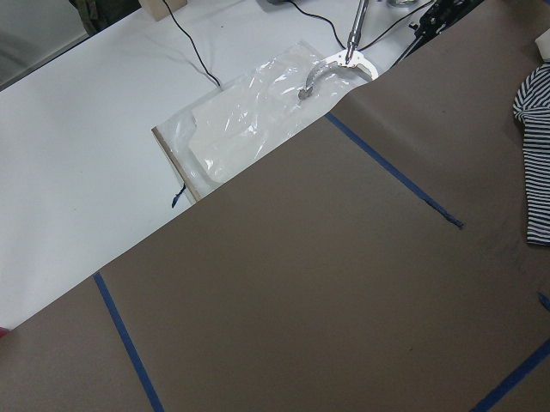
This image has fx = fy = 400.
Is the distance from the camera to pixel (502, 287) smaller than the distance from the camera to pixel (254, 246)? Reply YES or NO. -> YES
Give me the depth of pixel (307, 239). Give it in meters. -> 0.512 meters
Calculate the distance from pixel (447, 96) to pixel (76, 81). Give it in meters. -> 0.798 meters
Say whether pixel (76, 81) is located less than 0.5 meters from the camera that shot this. Reply YES or NO. -> NO
What depth would a depth sensor at the camera report for pixel (507, 33)? Give it in meters. -> 0.616 meters
Please report the distance between the lens and pixel (447, 96). Give it in meters. -> 0.579 meters
How far apart are pixel (467, 109) and pixel (254, 246) in real space, point to point? Give it in meters. -> 0.354 meters
